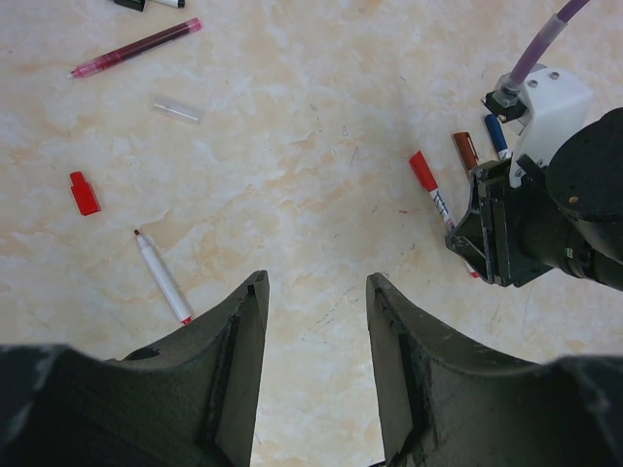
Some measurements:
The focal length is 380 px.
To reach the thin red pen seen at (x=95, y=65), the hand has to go left.
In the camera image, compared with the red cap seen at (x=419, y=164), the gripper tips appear lower.
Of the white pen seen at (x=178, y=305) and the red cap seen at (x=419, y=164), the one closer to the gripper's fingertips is the white pen.
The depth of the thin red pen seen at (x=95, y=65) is 0.310 meters.
